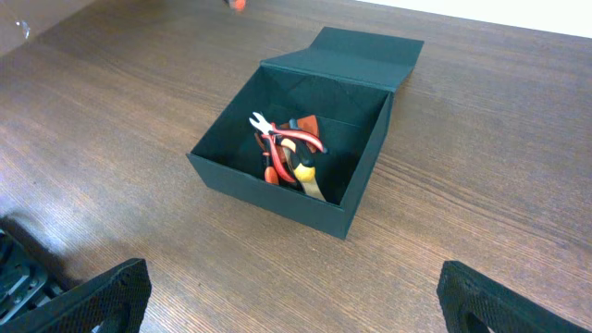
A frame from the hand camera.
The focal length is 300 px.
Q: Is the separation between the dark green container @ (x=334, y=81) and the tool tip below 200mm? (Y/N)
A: N.
